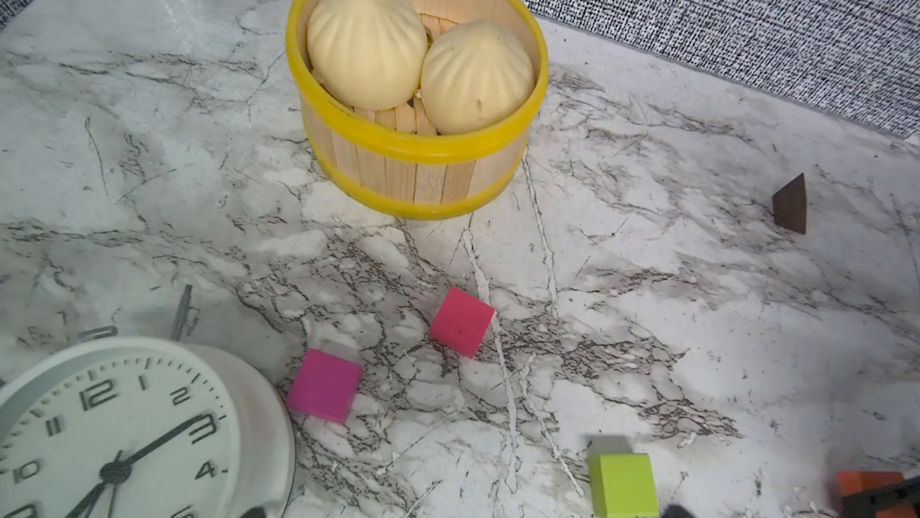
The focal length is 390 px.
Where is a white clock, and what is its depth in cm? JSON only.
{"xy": [115, 456], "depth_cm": 15.8}
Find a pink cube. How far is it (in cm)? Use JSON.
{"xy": [325, 386], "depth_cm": 20.7}
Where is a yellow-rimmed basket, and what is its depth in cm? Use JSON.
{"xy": [415, 173], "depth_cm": 23.2}
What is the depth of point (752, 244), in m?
0.31
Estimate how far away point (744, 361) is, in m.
0.27
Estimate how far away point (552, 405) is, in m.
0.24
